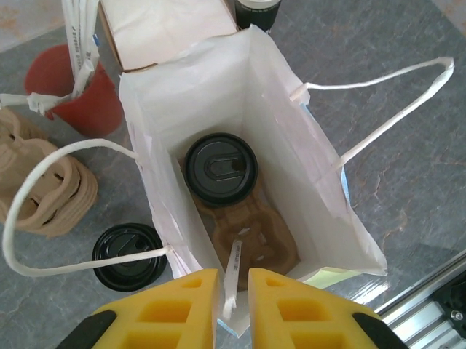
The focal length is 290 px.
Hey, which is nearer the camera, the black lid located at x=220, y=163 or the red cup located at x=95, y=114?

Should be the black lid.

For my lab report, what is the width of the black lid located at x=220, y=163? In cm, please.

Around 8.5cm across.

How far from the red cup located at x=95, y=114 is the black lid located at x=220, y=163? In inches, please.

~8.9in

